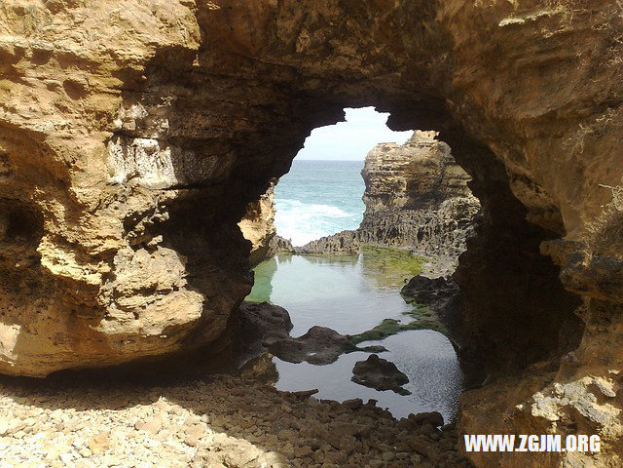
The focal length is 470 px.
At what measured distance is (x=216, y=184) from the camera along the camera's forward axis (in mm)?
7840

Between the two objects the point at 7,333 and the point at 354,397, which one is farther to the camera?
the point at 354,397

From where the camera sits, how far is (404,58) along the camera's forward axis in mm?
6207

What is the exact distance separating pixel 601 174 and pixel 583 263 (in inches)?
30.0

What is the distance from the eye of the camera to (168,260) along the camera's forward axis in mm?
7000

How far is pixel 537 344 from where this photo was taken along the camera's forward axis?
26.3 feet

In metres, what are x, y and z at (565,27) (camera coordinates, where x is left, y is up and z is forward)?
(-2.22, 1.81, 4.15)

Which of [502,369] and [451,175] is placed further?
[451,175]

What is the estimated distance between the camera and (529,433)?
3951 mm

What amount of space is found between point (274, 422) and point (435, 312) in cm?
798

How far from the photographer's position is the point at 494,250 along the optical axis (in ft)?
31.4

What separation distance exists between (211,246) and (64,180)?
129 inches

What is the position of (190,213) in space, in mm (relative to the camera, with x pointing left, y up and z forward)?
(2009, 347, 7852)

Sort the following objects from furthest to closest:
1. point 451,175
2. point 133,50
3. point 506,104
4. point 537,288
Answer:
point 451,175
point 537,288
point 133,50
point 506,104

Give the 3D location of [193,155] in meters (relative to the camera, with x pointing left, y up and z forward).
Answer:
(1.77, 1.18, 7.11)

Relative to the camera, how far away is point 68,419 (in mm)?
6207

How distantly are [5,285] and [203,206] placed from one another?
3.10m

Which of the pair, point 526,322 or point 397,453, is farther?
point 526,322

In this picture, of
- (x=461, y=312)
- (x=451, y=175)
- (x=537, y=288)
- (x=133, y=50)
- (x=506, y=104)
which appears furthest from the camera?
(x=451, y=175)

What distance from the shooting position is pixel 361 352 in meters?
10.5

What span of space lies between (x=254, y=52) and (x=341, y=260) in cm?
1600

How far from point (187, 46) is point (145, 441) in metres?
5.00

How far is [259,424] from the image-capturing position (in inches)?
256
